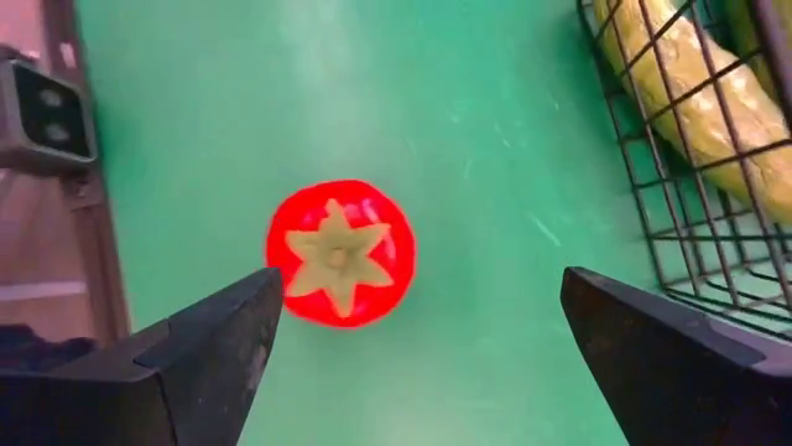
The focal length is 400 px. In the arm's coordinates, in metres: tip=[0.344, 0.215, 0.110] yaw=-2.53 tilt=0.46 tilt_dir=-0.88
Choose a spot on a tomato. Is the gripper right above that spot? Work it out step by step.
Tomato: pixel (339, 248)
Going straight down, the gripper lands at: (421, 276)
Gap right in the picture: about -0.035 m
Gap up in the picture: about 0.014 m
Picture right, in the arm's axes = (cos(yaw), sin(yaw)) = (cos(-2.53), sin(-2.53)) = (-0.819, -0.574)
Picture up, in the arm's axes = (-sin(yaw), cos(yaw)) = (0.574, -0.819)
Move = gap right * picture right + gap up * picture up = -0.035 * (-0.819, -0.574) + 0.014 * (0.574, -0.819) = (0.037, 0.009) m
Goal = tip + move = (0.344, 0.215) + (0.037, 0.009) = (0.381, 0.224) m
Distance to move = sqrt(0.037^2 + 0.009^2) = 0.038 m
Lined up (within 0.02 m)? 0.038 >= 0.02, so no
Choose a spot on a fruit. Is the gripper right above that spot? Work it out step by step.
Fruit: pixel (760, 125)
Going straight down, the gripper lands at: (421, 276)
Gap right in the picture: about 0.164 m
Gap up in the picture: about 0.074 m
Picture right, in the arm's axes = (cos(yaw), sin(yaw)) = (cos(-2.53), sin(-2.53)) = (-0.819, -0.574)
Picture up, in the arm's axes = (-sin(yaw), cos(yaw)) = (0.574, -0.819)
Move = gap right * picture right + gap up * picture up = 0.164 * (-0.819, -0.574) + 0.074 * (0.574, -0.819) = (-0.092, -0.155) m
Goal = tip + move = (0.344, 0.215) + (-0.092, -0.155) = (0.252, 0.060) m
Distance to move = sqrt((-0.092)^2 + (-0.155)^2) = 0.180 m
Lined up (within 0.02 m)? 0.180 >= 0.02, so no
